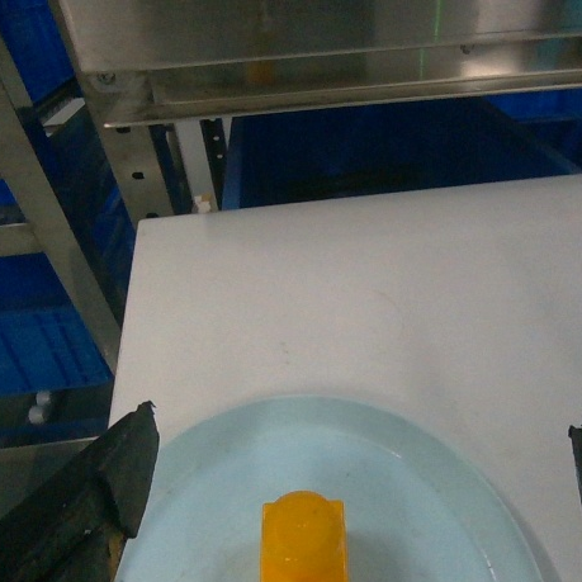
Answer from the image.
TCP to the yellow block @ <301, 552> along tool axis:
3.0 cm.
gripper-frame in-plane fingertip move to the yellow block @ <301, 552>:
1.4 cm left; 8.3 cm down.
